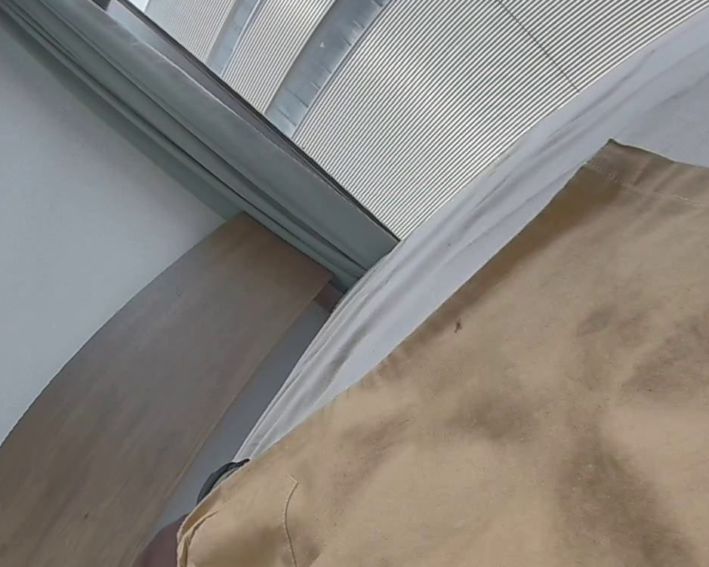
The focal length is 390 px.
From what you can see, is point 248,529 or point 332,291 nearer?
point 248,529

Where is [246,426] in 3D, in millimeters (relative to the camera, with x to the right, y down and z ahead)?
(-291, 346, 991)

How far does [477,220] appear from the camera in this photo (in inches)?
17.42

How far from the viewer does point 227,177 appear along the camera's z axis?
1.326m

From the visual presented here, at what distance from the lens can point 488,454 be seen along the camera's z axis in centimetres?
10.6

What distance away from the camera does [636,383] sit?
0.068 metres

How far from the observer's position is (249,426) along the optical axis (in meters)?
0.992

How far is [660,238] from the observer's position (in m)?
0.107

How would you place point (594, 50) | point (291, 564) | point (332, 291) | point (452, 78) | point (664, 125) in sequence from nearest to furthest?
1. point (291, 564)
2. point (664, 125)
3. point (594, 50)
4. point (452, 78)
5. point (332, 291)

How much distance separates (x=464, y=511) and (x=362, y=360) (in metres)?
0.333

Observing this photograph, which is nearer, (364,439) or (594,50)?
(364,439)

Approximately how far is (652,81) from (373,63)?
88.8 cm

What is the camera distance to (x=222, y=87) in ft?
4.499

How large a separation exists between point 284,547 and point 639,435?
189 millimetres

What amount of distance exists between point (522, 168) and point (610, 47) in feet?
2.121

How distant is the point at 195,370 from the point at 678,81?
3.633 feet

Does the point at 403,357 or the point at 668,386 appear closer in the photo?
the point at 668,386

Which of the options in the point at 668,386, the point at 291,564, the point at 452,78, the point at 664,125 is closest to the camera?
the point at 668,386

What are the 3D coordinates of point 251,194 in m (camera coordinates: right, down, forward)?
(-0.337, -0.288, 1.334)

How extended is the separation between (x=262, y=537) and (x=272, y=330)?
1020mm

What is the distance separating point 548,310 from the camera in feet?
0.457

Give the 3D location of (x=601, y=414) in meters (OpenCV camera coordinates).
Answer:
(0.055, 0.028, 0.072)

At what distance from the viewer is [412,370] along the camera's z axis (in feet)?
0.730
